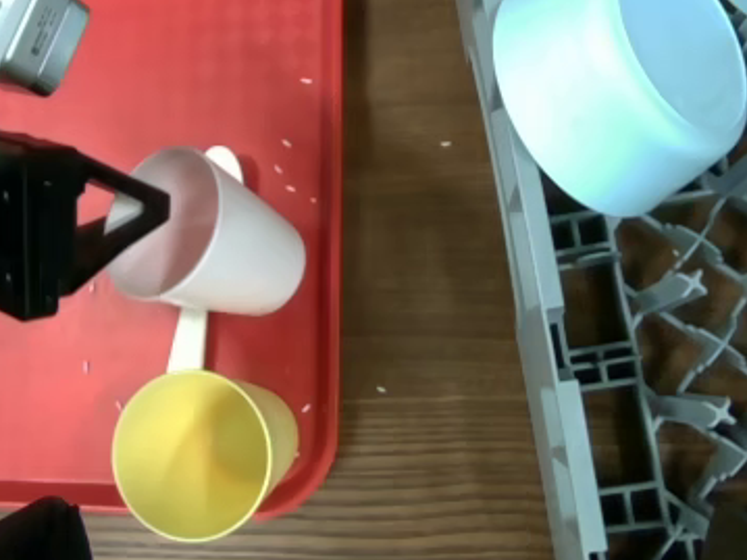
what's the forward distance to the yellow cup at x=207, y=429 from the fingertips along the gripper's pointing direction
23.6cm
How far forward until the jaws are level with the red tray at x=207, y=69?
36.1cm
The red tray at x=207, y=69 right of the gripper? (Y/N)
N
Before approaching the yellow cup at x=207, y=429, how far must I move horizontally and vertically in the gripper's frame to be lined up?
Left: 10.1cm, down: 15.7cm
